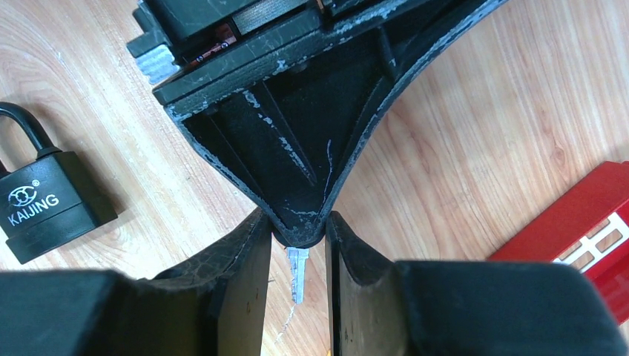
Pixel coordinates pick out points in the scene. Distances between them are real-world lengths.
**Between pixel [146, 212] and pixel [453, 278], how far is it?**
~0.209m

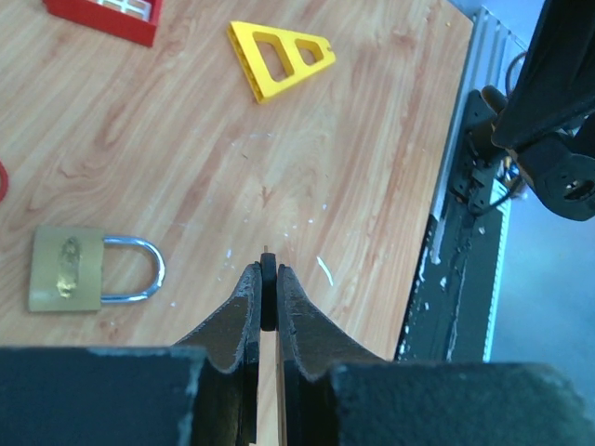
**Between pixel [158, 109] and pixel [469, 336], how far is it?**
~0.437m

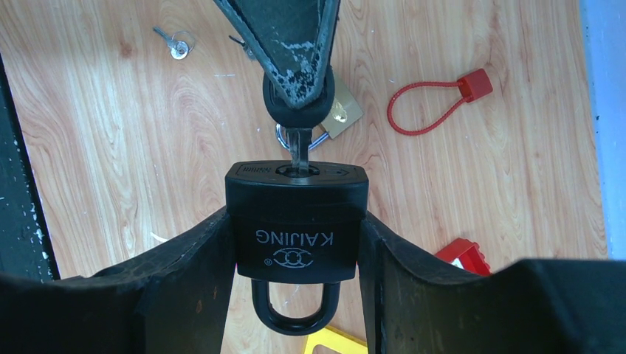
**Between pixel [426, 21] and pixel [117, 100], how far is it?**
~0.378m

